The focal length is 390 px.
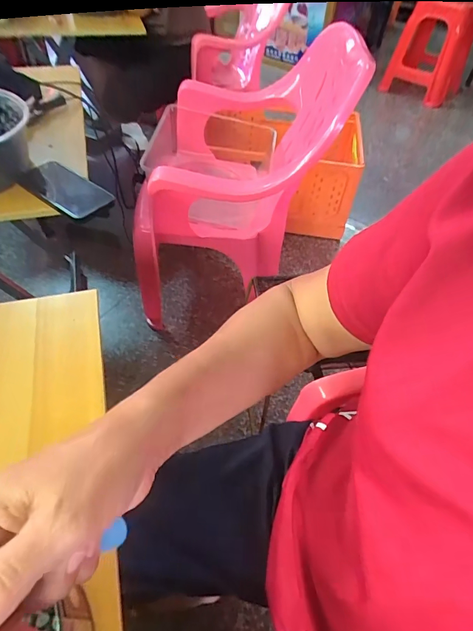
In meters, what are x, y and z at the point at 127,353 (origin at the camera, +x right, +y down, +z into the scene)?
(-0.302, 0.105, 1.087)

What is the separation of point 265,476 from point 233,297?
2.690 ft

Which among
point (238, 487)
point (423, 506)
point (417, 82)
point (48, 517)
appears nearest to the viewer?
point (48, 517)

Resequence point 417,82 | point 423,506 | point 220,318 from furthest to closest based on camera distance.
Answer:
1. point 417,82
2. point 220,318
3. point 423,506

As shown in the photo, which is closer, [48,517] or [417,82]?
[48,517]

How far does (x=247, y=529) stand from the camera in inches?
18.03

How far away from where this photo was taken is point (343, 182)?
3.902 ft

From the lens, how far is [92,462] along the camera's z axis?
200mm

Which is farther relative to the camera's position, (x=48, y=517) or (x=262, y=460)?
(x=262, y=460)

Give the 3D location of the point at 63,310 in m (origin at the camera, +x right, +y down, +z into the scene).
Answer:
(-0.218, -0.006, 0.495)

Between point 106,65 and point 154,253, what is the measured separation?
1.13 meters

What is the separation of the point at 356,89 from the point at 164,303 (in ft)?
2.62

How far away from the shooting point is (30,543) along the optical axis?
0.18 metres

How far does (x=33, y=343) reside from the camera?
47.2 centimetres

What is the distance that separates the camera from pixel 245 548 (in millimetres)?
451

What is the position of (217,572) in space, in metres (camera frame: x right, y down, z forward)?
(-0.021, 0.293, 0.448)

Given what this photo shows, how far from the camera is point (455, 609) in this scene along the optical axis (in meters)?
0.19

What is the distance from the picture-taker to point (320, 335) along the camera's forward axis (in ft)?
1.13

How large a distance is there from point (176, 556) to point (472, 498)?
36.4 cm

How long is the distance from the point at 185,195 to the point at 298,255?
617mm

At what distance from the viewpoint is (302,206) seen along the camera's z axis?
4.105 ft

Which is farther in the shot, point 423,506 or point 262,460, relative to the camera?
point 262,460

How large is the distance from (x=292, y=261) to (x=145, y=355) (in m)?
0.58
